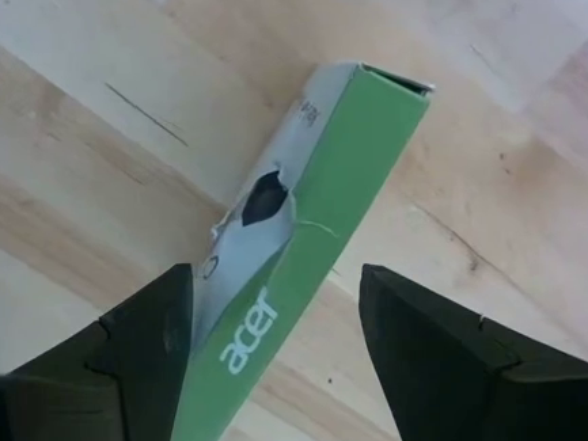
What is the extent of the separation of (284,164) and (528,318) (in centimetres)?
14.4

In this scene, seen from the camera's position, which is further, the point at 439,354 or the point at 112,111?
the point at 112,111

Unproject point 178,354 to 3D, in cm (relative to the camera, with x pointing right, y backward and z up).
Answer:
(-2.4, -8.8, -2.7)

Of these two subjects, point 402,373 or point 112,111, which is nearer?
point 402,373

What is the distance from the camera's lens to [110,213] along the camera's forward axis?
0.170m

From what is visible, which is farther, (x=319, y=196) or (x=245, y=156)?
(x=245, y=156)

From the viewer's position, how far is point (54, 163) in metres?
0.162

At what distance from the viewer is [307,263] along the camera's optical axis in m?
0.088

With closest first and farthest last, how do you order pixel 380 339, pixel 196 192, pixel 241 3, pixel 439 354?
pixel 439 354, pixel 380 339, pixel 241 3, pixel 196 192

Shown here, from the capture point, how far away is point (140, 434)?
66 millimetres

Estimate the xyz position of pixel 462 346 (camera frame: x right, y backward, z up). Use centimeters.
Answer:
(2.4, -6.7, -1.8)

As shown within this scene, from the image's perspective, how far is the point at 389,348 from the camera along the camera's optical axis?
9.1cm

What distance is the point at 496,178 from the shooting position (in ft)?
0.560

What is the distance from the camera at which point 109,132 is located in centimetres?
15.9

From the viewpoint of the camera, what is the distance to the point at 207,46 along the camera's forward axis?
0.150 metres

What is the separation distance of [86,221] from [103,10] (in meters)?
0.081

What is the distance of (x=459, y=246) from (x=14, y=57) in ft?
0.598

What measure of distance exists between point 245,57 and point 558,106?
110 mm

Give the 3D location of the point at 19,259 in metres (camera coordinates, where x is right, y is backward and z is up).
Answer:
(-0.117, -0.176, -0.017)

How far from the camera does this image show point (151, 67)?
152 mm

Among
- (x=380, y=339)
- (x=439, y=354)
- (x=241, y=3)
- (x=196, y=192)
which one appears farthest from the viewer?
(x=196, y=192)

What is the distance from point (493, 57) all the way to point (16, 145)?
6.95 inches
